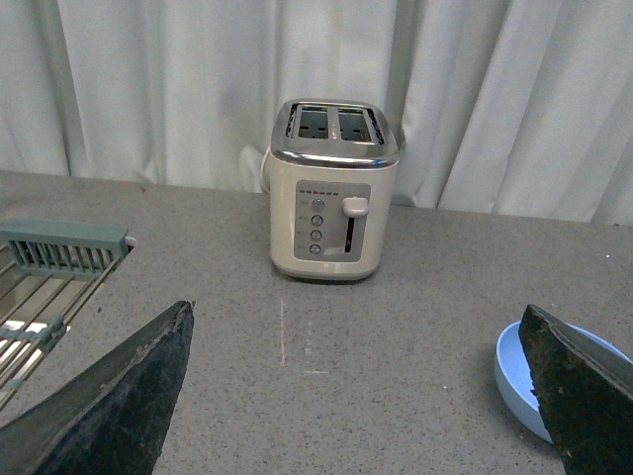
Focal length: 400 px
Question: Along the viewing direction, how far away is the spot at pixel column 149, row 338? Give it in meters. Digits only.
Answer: 0.080

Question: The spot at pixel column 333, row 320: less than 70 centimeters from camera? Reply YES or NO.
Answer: YES

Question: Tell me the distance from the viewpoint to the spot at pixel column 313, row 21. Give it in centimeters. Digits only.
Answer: 58.9

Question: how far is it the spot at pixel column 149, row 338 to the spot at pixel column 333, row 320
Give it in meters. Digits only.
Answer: 0.405

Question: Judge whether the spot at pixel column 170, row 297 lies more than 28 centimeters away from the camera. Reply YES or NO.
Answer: YES

